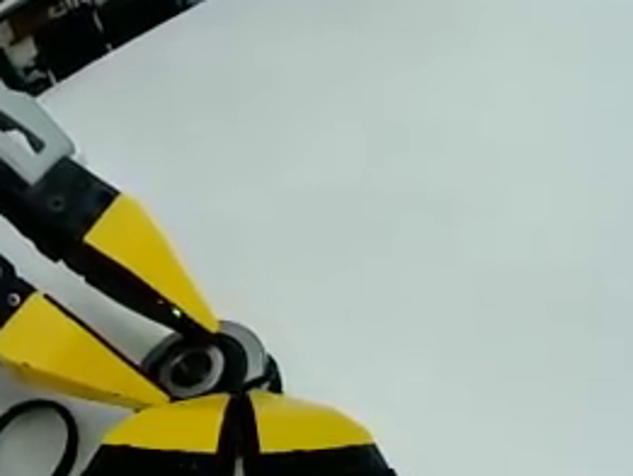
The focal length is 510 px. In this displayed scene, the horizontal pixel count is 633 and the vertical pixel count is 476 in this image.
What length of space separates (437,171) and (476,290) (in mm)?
67

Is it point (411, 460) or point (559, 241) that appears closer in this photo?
point (411, 460)

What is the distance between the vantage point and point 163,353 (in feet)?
0.482

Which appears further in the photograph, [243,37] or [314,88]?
[243,37]

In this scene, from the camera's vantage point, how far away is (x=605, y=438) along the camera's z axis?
0.356ft

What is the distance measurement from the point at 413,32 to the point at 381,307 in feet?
0.762

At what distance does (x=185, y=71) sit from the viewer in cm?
40.1

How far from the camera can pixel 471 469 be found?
0.116 m

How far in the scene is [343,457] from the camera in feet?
0.275

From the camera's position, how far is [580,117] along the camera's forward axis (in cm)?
20.6

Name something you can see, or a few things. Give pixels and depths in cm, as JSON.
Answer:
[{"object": "held wheel", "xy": [219, 353], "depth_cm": 14.1}]

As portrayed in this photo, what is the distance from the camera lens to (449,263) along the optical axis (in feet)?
0.558

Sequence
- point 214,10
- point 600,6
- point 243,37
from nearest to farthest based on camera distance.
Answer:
1. point 600,6
2. point 243,37
3. point 214,10

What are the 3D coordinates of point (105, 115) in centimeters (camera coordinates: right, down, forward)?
(-16.8, -9.6, 37.6)

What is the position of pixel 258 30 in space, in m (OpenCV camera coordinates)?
(-0.048, -0.183, 0.426)

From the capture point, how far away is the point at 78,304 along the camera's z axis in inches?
7.98

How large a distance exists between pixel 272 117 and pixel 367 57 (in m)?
0.082

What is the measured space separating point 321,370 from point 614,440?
8.8 centimetres
